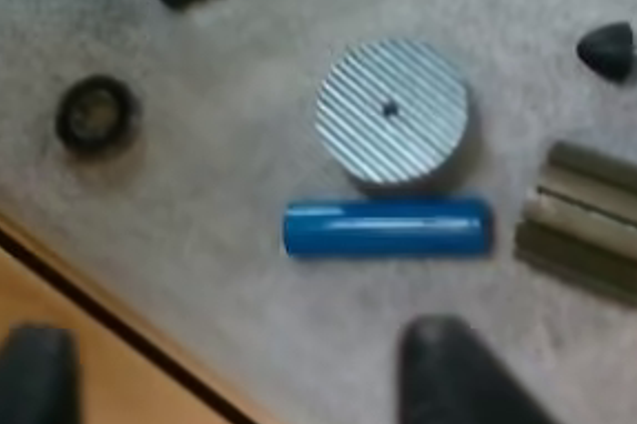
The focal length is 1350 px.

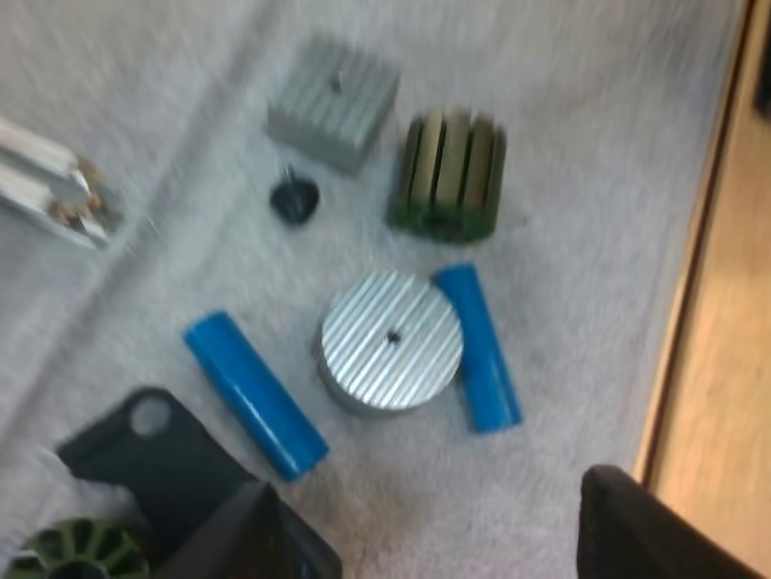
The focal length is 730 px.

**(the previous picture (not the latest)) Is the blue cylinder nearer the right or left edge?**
right

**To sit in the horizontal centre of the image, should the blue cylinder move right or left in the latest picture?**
right

